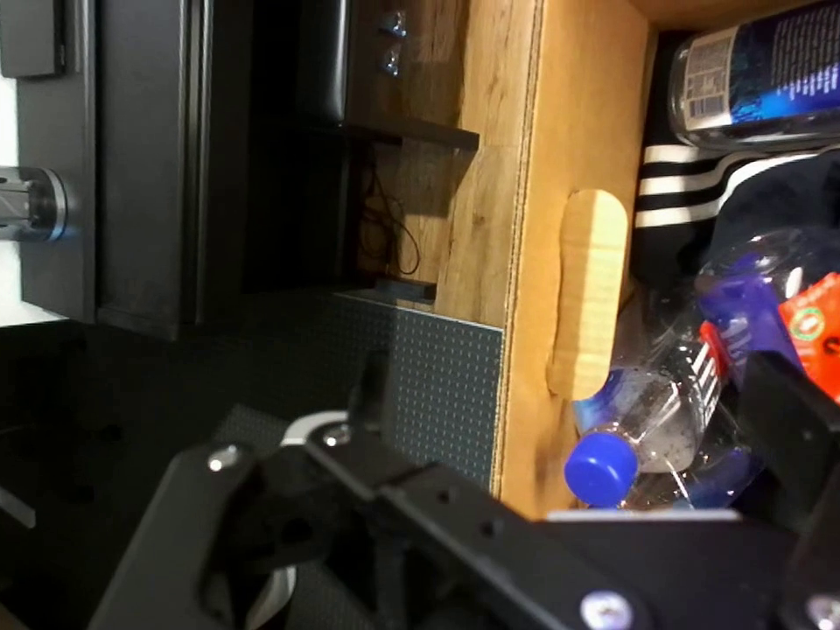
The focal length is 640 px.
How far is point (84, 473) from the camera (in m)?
2.544
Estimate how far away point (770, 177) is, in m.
0.345
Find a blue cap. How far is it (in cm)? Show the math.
Position in the image: (602, 465)
Opposite edges: (584, 501), (619, 437)
Size in the image = sqrt((619 - 584)^2 + (501 - 437)^2) = 73 px
Physical size ≈ 3.4 cm
Depth = focal length * physical size / size in the image = 640 * 3.4 / 73 = 29.8 cm
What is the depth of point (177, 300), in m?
1.002
